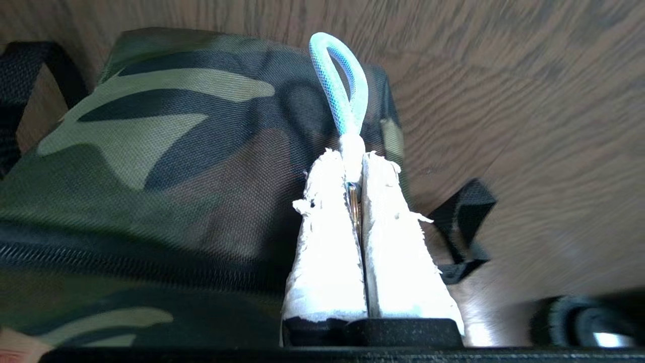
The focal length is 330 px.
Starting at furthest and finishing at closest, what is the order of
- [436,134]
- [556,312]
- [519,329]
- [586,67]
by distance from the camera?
[519,329], [556,312], [436,134], [586,67]

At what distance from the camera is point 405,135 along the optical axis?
27.8 centimetres

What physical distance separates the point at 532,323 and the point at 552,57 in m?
0.494

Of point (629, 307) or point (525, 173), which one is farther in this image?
point (629, 307)

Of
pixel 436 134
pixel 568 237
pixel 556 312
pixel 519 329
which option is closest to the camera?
pixel 436 134

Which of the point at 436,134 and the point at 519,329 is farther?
the point at 519,329

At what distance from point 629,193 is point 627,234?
0.245 ft

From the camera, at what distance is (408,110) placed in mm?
259

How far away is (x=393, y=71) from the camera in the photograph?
0.235 meters

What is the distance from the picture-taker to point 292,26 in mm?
217

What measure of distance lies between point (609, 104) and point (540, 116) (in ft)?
0.144

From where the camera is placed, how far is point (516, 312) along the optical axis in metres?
0.527

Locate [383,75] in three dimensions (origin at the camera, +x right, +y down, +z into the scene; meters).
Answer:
(0.042, -0.077, 0.230)

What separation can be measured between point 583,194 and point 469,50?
0.201 m

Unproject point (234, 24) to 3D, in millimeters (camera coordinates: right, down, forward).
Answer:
(-61, -108, 219)

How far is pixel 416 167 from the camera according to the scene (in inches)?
11.89

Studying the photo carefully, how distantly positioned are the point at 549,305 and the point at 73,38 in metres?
0.643

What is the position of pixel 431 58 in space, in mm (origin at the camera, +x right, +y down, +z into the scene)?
(75, -87, 225)

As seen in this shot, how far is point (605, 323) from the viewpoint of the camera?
1.432ft

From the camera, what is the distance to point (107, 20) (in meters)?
0.225

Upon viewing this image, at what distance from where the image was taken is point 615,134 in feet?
0.829

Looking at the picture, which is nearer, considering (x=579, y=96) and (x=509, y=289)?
(x=579, y=96)

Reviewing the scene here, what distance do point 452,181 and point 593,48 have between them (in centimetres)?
14.4
